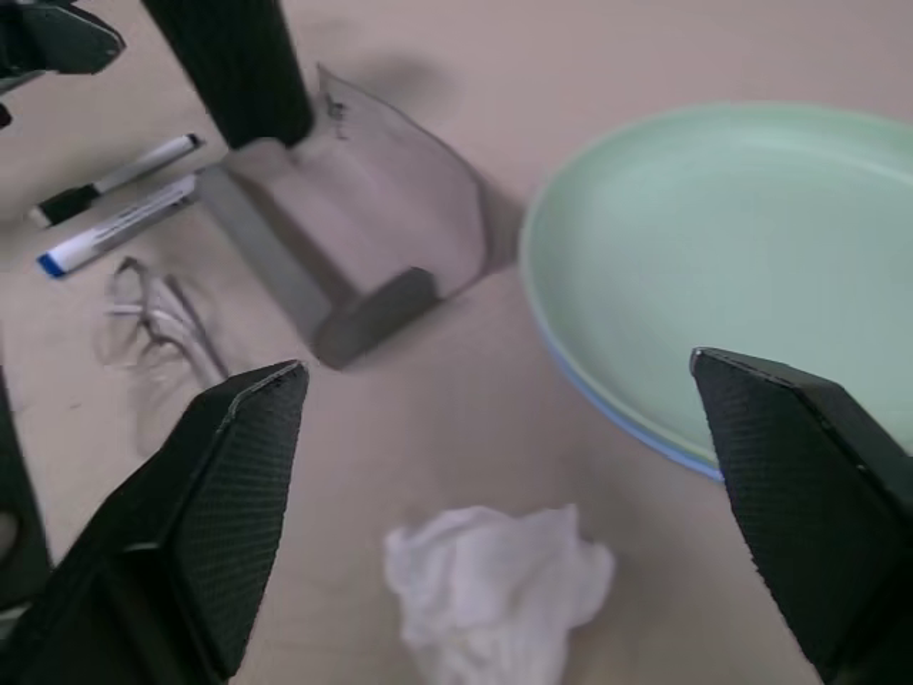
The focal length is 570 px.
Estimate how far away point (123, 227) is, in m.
0.323
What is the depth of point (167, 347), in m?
0.268
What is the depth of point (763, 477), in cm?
7.9
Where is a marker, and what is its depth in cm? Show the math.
Location: (74, 200)
Edge pixels: (34, 221), (199, 138)
Apparent span = sqrt((199 - 34)^2 + (221 - 138)^2) = 185 px
Actual span: about 11.9 cm
Depth = focal length * actual span / apparent span = 570 * 11.9 / 185 = 36.7 cm
